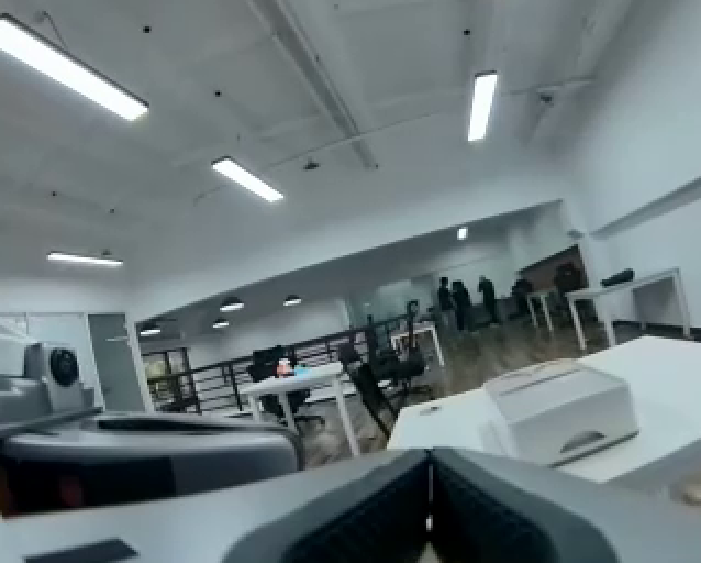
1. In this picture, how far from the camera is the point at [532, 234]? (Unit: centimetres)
483.9 centimetres
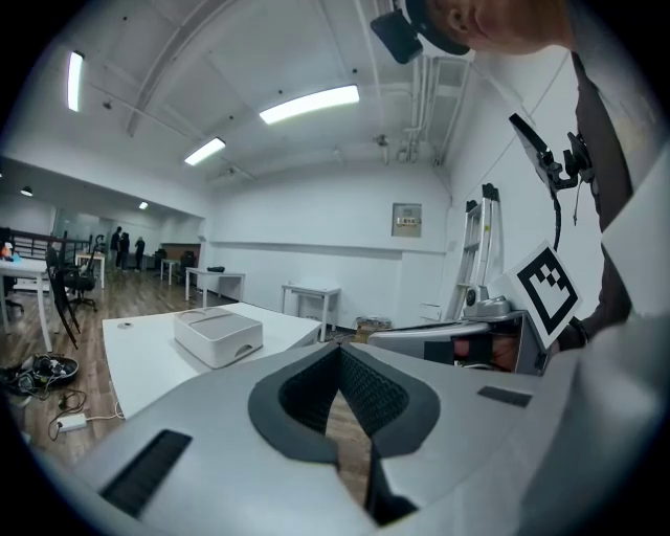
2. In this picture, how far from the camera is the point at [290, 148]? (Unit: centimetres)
249.6 centimetres
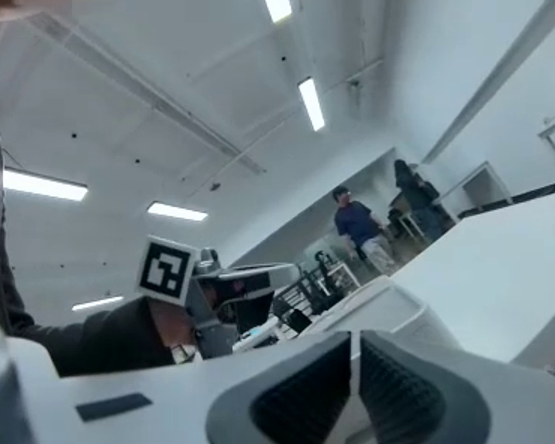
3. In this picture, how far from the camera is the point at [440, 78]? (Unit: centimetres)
200.8 centimetres
